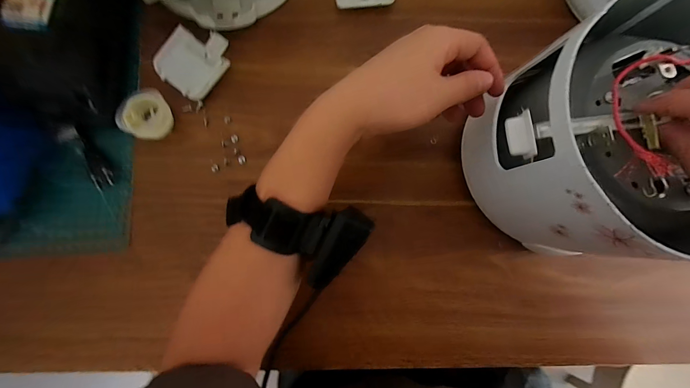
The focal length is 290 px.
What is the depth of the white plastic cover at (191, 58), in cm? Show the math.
Edge pixels: (217, 32), (173, 87)
True size: about 8.2 cm
Size in pixels = sqrt((217 - 173)^2 + (87 - 32)^2) = 70 px
Distance = focal length * true size / size in pixels = 290 * 8.2 / 70 = 34.0 cm
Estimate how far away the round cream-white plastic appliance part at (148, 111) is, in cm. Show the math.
Edge pixels: (115, 118), (174, 118)
True size: about 6.5 cm
Size in pixels = 174 - 115 = 59 px
Distance = focal length * true size / size in pixels = 290 * 6.5 / 59 = 31.9 cm
